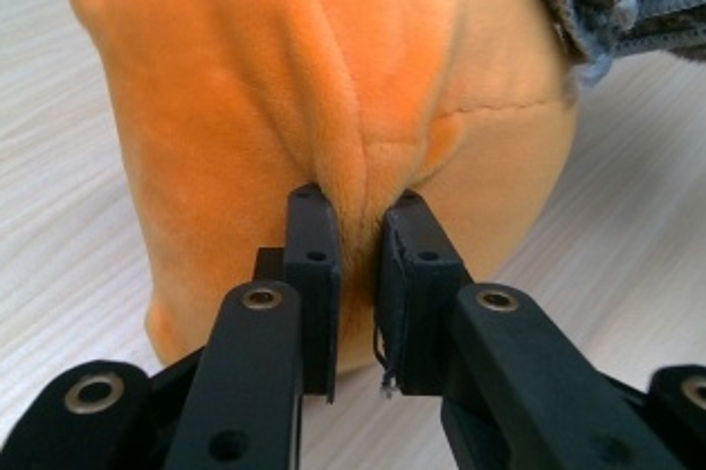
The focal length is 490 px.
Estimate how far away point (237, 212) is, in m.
0.101
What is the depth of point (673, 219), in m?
0.197
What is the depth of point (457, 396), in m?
0.074
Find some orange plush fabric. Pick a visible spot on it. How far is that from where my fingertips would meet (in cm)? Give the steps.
Where the fingertips would meet: pixel (352, 232), depth: about 11.4 cm
Orange plush fabric: pixel (338, 59), depth: about 9.9 cm
Ahead = object depth - fingertip depth = 9.9 - 11.4 = -1.5 cm
Right of the fingertips: about -0.4 cm
Down from the fingertips: about -3.6 cm
Distance = sqrt(ahead^2 + right^2 + down^2) = sqrt((-1.5)^2 + (-0.4)^2 + (-3.6)^2) = 3.9 cm
